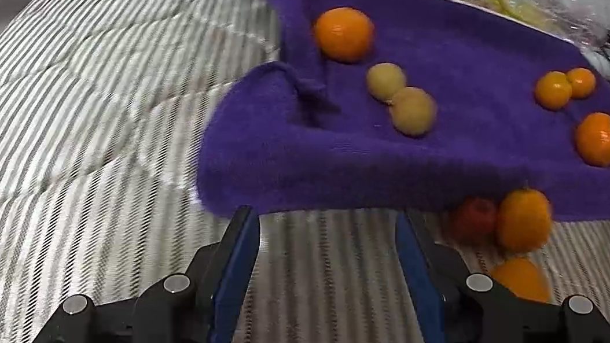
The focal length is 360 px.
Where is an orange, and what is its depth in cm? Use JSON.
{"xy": [344, 32], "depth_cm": 23.2}
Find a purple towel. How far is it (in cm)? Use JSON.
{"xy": [299, 133], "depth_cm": 14.5}
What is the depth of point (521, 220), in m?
0.151
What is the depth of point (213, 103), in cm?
20.2
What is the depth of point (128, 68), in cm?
20.8
